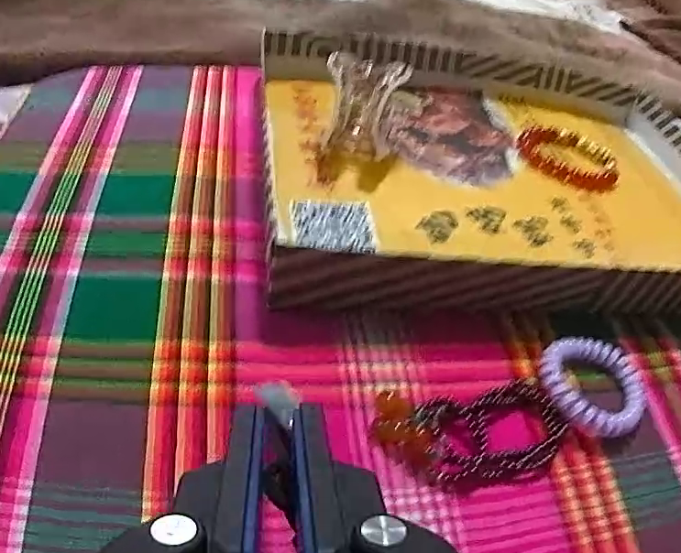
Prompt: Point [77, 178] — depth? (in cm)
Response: 26.8

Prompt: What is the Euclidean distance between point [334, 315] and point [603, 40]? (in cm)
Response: 89.2

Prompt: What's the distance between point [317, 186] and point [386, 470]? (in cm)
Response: 15.6

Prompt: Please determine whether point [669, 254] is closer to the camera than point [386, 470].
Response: No

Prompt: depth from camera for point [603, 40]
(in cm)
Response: 85.3

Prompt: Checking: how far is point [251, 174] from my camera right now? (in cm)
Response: 29.3

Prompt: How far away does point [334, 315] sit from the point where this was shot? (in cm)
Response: 22.9

